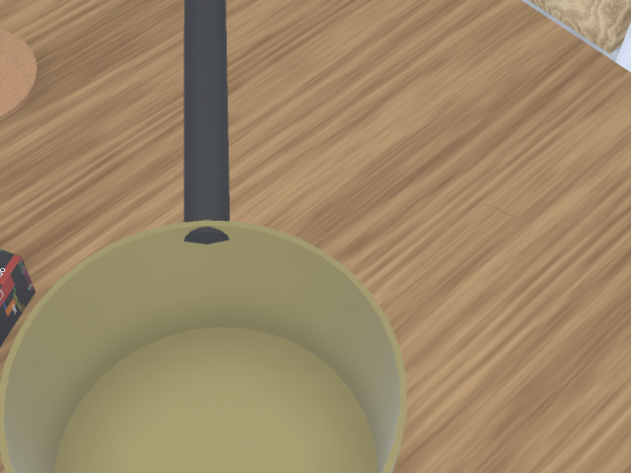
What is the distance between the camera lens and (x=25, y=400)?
1.456 feet

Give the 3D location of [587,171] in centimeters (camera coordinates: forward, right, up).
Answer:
(61.1, 16.5, 3.9)

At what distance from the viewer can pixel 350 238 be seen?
1.901 ft

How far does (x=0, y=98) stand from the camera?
62.9cm

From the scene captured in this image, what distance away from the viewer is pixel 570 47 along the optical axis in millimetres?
671

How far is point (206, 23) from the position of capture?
0.513 metres

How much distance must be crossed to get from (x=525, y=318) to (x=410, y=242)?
78 millimetres

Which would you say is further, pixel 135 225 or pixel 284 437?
pixel 135 225

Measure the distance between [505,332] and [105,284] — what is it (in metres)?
0.217

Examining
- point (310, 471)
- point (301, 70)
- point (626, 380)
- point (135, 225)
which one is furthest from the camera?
point (301, 70)

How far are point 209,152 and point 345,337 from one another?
111 mm

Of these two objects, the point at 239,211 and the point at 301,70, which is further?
the point at 301,70

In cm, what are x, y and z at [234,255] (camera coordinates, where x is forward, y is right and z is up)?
(48.6, -3.9, -0.9)

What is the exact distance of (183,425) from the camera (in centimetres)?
50.8

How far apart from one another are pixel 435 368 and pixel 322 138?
168 millimetres

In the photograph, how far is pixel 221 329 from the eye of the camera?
21.24 inches

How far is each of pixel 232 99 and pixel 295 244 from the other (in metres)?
0.201

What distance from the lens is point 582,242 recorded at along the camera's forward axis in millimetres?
582

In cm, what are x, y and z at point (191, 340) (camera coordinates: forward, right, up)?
(53.5, -6.6, -5.5)

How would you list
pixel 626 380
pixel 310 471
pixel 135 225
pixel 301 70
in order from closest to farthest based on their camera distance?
pixel 310 471
pixel 626 380
pixel 135 225
pixel 301 70

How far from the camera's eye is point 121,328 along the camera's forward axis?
19.99 inches

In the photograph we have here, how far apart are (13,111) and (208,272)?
0.688 feet
